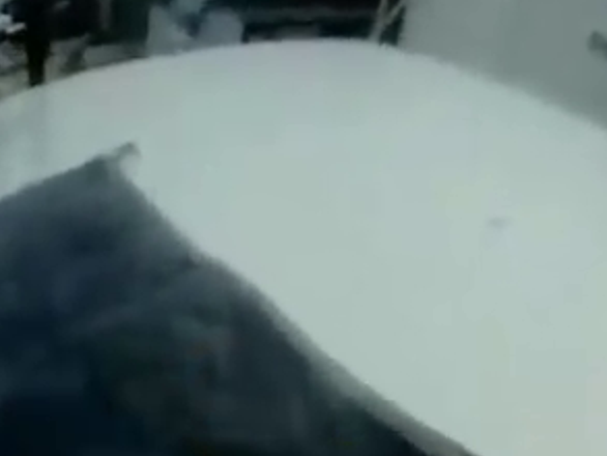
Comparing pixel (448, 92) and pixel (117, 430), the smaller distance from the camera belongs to pixel (117, 430).
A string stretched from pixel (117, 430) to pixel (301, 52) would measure 783 mm.
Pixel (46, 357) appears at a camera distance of 169 mm.
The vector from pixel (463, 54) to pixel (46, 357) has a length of 2678 mm.
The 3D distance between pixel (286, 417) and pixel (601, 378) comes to 161 mm.
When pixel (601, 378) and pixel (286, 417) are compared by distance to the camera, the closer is pixel (286, 417).
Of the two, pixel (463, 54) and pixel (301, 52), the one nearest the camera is pixel (301, 52).
